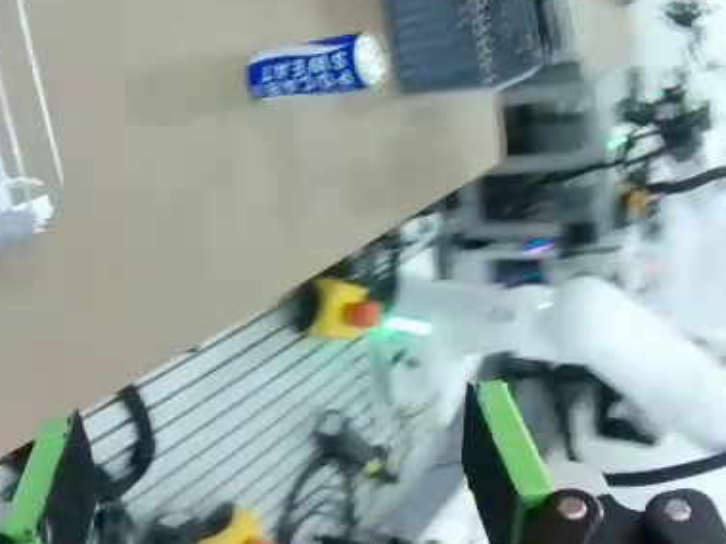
- What would a ruler say the blue-and-white can at column 347, row 62 is, lengthwise? [cm] Roughly is fine.
- about 14 cm
- Give your best guess for how wide the blue-and-white can at column 347, row 62 is. [cm] Roughly is fine.
- about 5 cm
- Could you estimate how far the blue-and-white can at column 347, row 62 is from the camera? [cm] Roughly is fine.
- about 60 cm
